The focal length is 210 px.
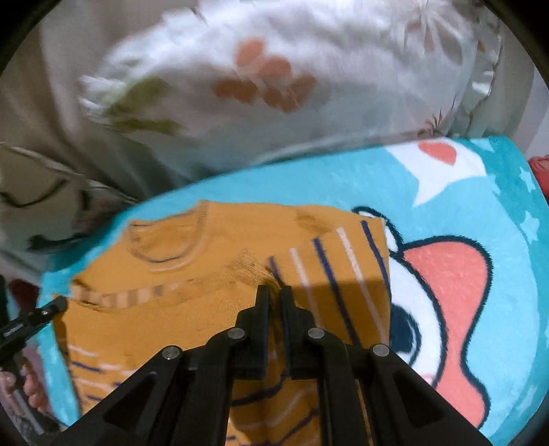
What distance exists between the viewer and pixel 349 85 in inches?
5.78

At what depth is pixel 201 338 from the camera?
134 mm

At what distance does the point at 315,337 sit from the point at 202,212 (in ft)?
0.585

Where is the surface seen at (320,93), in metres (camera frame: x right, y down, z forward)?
(0.045, -0.129, 0.157)

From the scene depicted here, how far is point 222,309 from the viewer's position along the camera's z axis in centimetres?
14.1

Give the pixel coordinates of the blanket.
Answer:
(480, 212)

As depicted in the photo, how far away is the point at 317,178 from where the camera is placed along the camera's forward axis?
8.38 inches

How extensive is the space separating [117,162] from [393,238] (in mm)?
382

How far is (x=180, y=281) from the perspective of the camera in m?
0.178

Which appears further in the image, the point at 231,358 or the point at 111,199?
the point at 111,199

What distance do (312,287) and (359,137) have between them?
0.601ft

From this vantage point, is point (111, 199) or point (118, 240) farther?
point (111, 199)

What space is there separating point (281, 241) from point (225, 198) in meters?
0.098

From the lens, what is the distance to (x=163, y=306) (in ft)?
0.512

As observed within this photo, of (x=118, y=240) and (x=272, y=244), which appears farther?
(x=118, y=240)

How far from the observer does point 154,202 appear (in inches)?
10.65

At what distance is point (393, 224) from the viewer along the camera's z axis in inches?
6.73

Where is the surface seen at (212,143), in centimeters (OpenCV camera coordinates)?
(-6.4, -10.1, 21.1)
